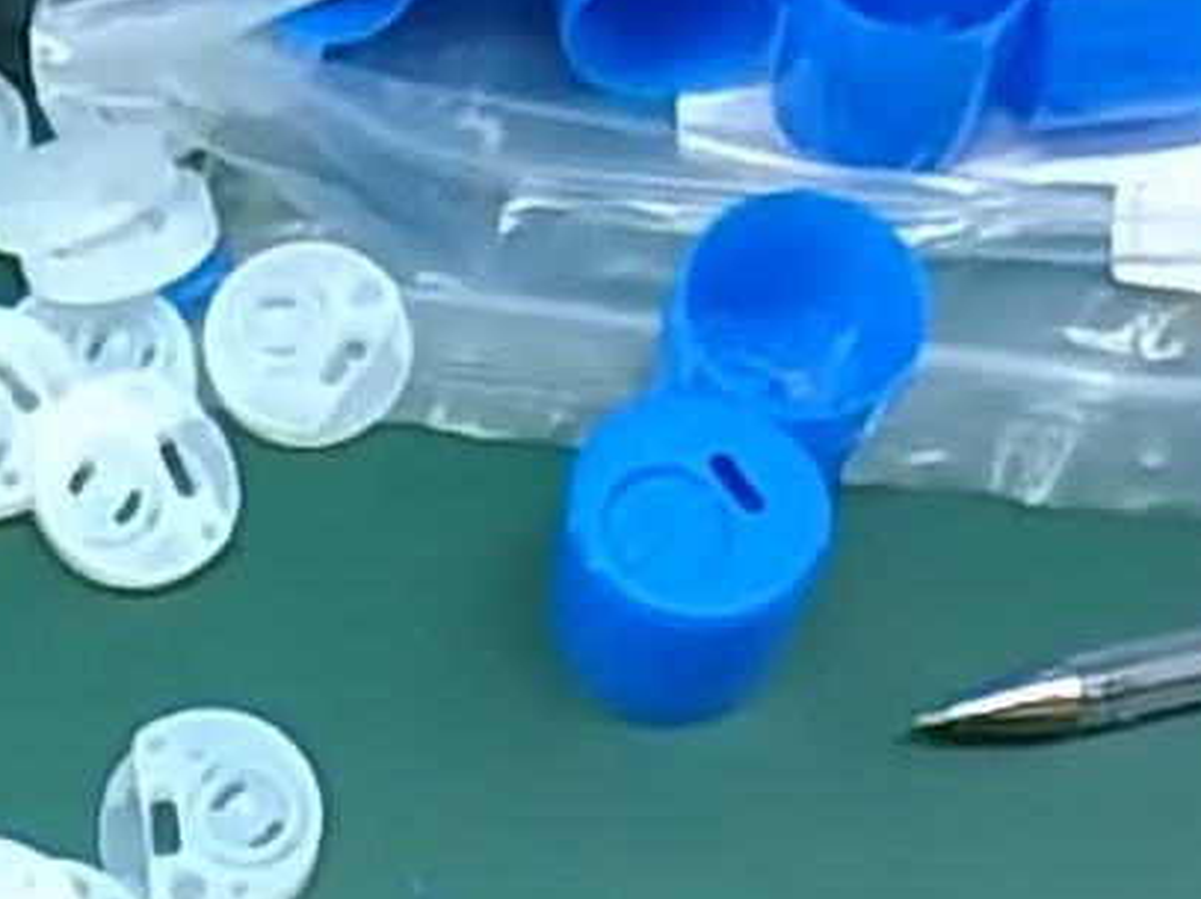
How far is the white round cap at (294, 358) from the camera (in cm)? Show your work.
Opposite edges: (200, 345), (415, 345)
Actual span: about 2.8 cm
Apparent span = 415 - 200 = 215 px
Focal length: about 2310 px
Depth = focal length * actual span / apparent span = 2310 * 2.8 / 215 = 30.1 cm
